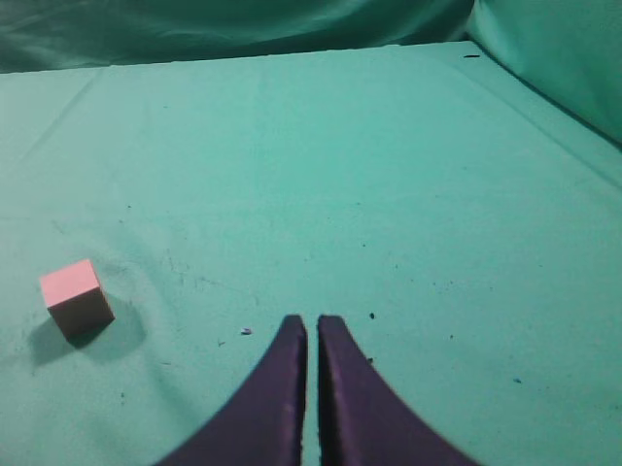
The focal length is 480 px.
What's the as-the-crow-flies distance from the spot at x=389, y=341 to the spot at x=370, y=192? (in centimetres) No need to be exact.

15 cm

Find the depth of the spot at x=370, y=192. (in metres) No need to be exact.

0.39 m

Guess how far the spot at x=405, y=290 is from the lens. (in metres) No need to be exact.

0.30 m

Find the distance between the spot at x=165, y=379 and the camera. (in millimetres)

264 mm

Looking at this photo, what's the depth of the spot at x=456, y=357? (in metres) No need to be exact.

0.26 m

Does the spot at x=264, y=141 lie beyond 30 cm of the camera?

yep

